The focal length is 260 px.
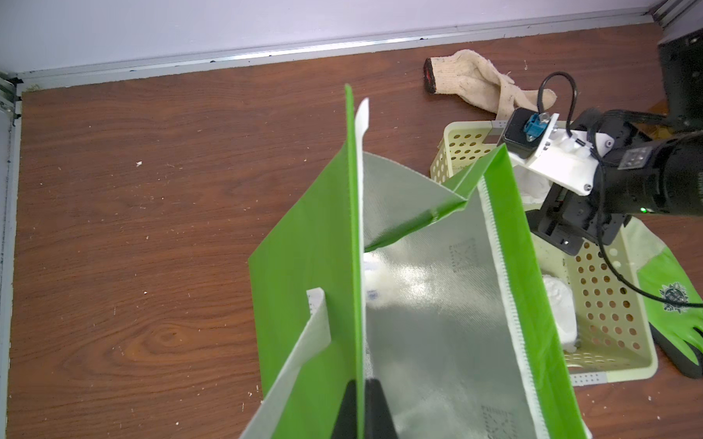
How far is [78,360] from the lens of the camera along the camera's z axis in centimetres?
31.8

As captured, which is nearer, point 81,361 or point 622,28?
point 81,361

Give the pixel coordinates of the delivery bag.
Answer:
[305, 246]

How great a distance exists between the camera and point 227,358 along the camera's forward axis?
12.89 inches

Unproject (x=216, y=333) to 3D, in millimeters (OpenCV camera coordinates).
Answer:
(-174, 139, 335)

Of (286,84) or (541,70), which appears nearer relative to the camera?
(286,84)

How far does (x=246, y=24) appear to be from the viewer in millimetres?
433

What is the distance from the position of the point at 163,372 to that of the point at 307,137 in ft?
1.167

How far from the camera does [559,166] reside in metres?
0.246

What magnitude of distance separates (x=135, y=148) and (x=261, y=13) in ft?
0.880

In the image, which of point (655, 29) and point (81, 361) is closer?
point (81, 361)

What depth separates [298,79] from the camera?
0.448m

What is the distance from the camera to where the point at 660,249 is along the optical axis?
1.237 ft

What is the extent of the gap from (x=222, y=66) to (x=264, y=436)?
50.8 cm

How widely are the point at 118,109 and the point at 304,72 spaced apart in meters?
0.289

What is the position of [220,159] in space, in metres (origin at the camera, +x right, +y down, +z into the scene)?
(-0.196, -0.082, 0.402)

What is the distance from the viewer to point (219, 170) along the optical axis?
39.6cm

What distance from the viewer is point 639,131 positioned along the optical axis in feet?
0.800
